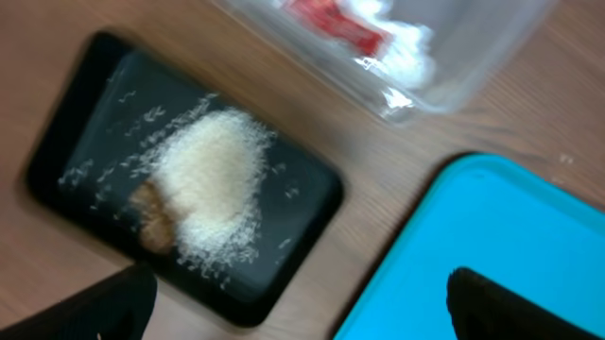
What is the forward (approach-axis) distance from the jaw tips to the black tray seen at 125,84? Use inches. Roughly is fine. 10 inches in the pointing direction.
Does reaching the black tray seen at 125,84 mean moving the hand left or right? For the black tray seen at 125,84, it's left.
